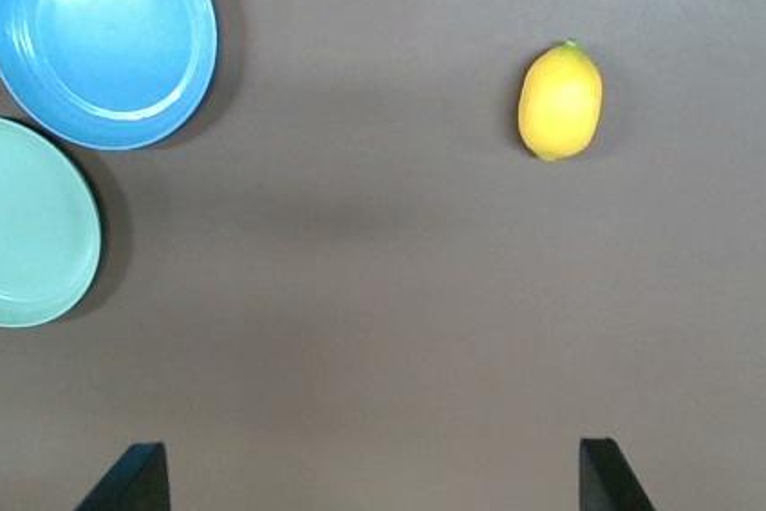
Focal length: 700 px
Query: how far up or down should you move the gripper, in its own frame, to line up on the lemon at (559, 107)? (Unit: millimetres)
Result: 84 up
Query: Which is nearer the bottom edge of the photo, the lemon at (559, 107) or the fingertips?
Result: the fingertips
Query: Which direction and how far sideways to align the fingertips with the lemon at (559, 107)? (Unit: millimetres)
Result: 116 to the right
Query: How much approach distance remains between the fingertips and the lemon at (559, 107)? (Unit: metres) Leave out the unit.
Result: 0.366
